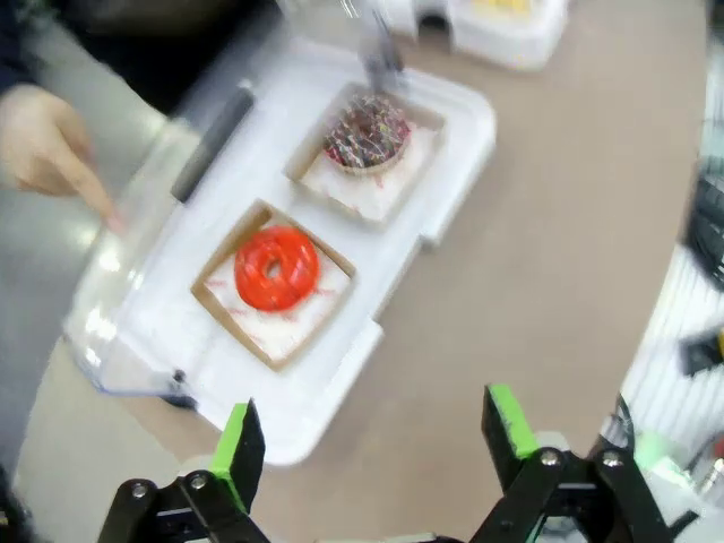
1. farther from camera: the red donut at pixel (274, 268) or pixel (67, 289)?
pixel (67, 289)
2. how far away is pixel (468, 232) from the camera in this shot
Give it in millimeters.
roughly 417 mm
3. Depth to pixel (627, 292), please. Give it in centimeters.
roughly 37.1 cm
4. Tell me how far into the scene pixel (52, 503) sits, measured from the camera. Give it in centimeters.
roughly 140.2 cm
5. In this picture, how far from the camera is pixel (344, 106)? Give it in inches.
roughly 17.5 in
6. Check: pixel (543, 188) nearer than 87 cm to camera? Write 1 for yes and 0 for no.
1
